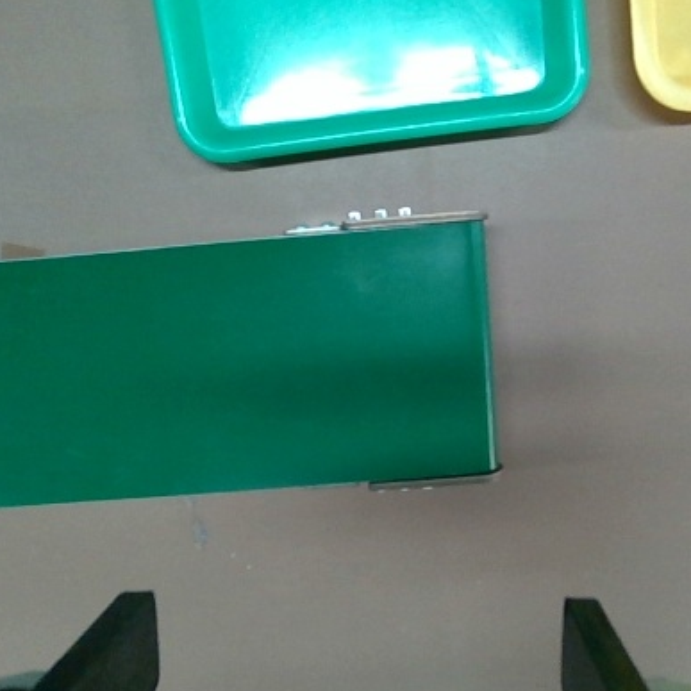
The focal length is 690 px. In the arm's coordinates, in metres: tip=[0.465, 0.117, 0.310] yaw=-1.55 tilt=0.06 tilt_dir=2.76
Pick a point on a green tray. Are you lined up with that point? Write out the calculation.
Green tray: pixel (309, 40)
Spot straight below the gripper: (398, 394)
Offset right in the picture ≈ -0.055 m
Offset up in the picture ≈ 0.214 m
Picture right, in the arm's axes = (cos(yaw), sin(yaw)) = (cos(-1.55), sin(-1.55)) = (0.021, -1.000)
Picture up, in the arm's axes = (-sin(yaw), cos(yaw)) = (1.000, 0.021)
Move = offset right × picture right + offset up × picture up = -0.055 × (0.021, -1.000) + 0.214 × (1.000, 0.021) = (0.213, 0.059) m
New position = tip + move = (0.465, 0.117) + (0.213, 0.059) = (0.678, 0.176) m
Distance to move = √(0.213² + 0.059²) = 0.221 m
Lined up (within 0.02 m)? 0.221 ≥ 0.02, so no
